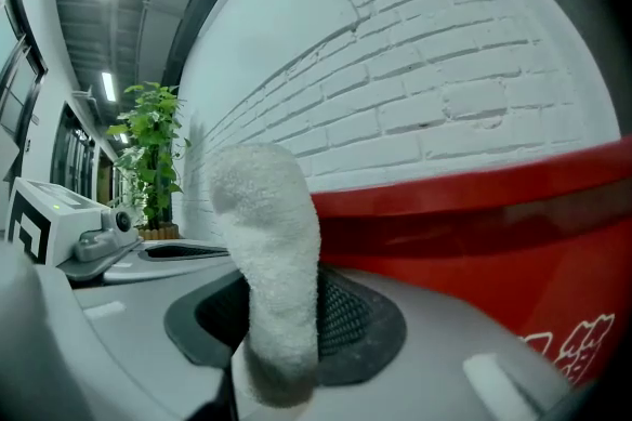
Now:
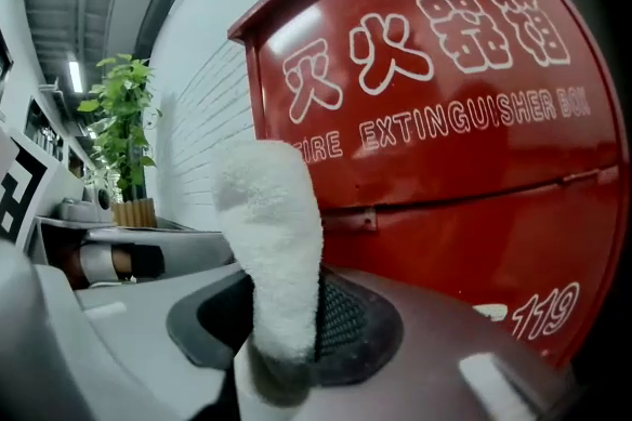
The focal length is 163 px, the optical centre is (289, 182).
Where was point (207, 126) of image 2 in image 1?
hidden
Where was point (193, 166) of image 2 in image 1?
hidden
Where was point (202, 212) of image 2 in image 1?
hidden
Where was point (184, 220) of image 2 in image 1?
hidden
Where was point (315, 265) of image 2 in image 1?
on the gripper
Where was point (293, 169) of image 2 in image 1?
moved
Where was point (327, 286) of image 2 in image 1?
on the gripper
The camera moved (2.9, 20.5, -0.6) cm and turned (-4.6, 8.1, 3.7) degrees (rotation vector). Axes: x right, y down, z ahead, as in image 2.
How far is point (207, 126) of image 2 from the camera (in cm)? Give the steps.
Same point in image 1: hidden, so can't triangulate
Estimated depth ≈ 68.1 cm
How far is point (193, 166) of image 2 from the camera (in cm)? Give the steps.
Same point in image 1: hidden, so can't triangulate
Estimated depth ≈ 81.4 cm
